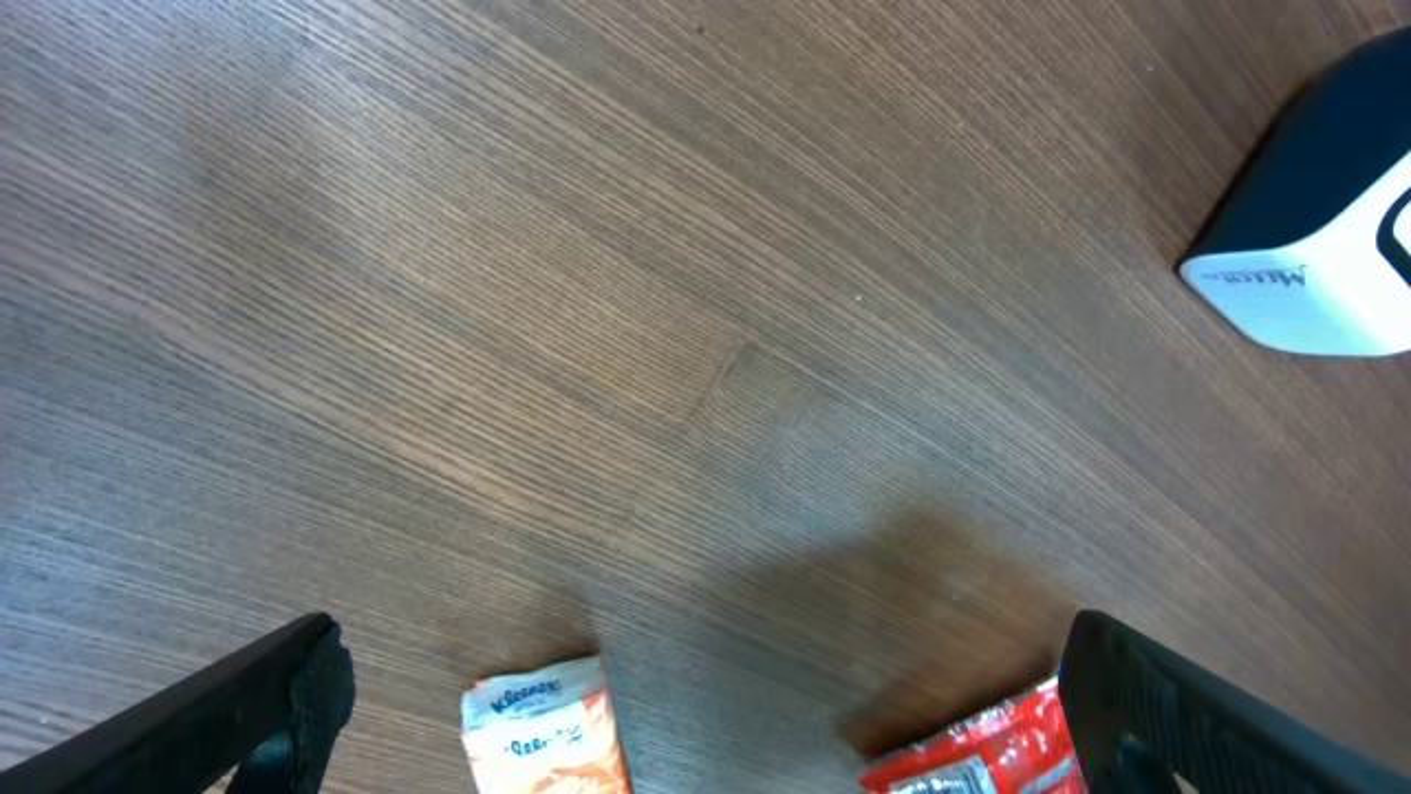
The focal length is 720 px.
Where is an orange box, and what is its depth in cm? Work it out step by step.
Location: (541, 728)
Edge pixels: (466, 754), (613, 723)
Size in the image = √((613 - 466)² + (754 - 723)²) = 150 px
Real size ≈ 5.2 cm
Distance = focal length · real size / size in the image = 720 · 5.2 / 150 = 25.0 cm
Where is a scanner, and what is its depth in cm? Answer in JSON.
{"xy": [1323, 243], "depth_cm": 25.9}
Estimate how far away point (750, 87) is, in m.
0.241
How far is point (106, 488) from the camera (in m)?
0.216
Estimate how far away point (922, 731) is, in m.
0.340
